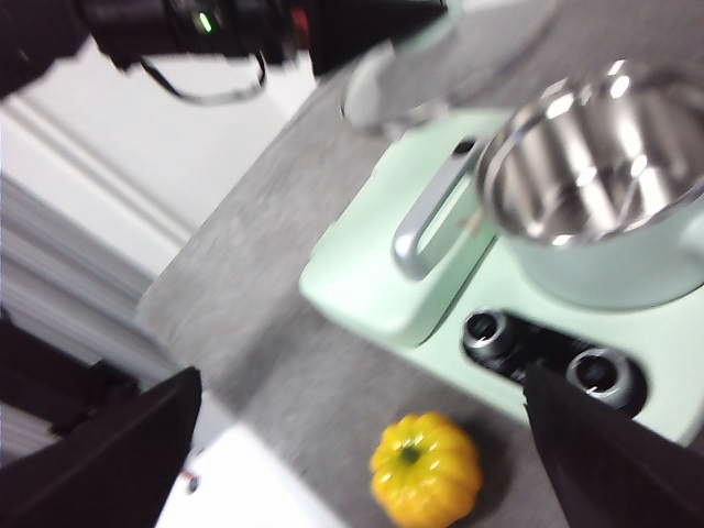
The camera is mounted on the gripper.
Tell me the along-axis distance from the gripper's tips to the yellow pumpkin located at x=424, y=464. Answer in centimeters.
Answer: 17.4 centimeters.
how much do we shift the wrist sideways to center the fingers on the yellow pumpkin located at x=424, y=464
Answer in centimeters.
Answer: 4.5 centimeters to the right.
vertical gripper-frame offset to the yellow pumpkin located at x=424, y=464, in centimeters?
Answer: 19.1 centimeters down.
